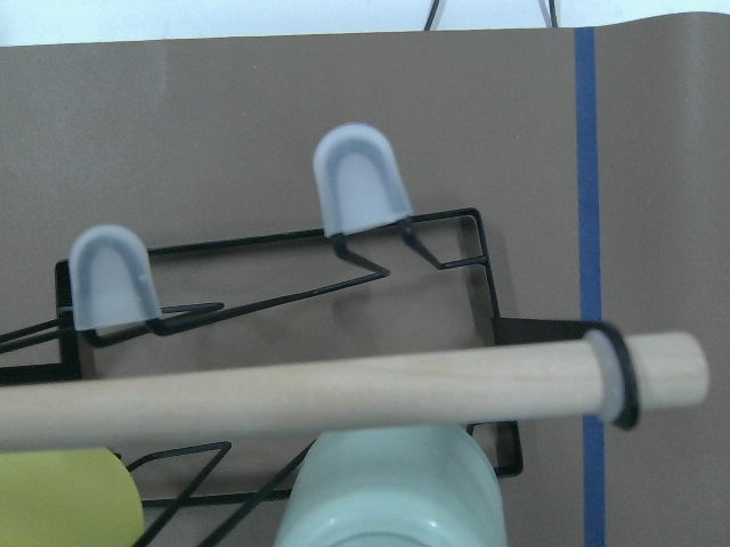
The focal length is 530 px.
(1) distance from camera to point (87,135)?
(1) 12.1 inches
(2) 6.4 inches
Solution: 1
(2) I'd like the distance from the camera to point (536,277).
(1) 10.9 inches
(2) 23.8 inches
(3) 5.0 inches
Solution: 1
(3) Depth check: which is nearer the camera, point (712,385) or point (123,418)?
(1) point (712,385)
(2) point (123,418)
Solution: 2
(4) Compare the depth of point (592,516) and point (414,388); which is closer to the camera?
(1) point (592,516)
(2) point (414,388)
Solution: 2
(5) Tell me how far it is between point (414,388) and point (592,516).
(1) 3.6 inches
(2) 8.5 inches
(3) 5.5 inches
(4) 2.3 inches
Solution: 2
